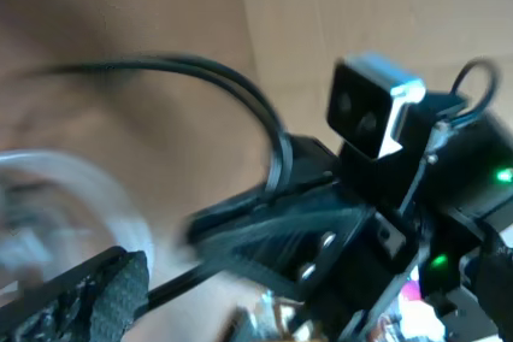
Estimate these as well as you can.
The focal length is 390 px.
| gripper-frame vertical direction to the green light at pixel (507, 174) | down |
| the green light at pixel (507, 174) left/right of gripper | right |
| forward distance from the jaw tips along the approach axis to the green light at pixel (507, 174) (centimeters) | 12.6 |
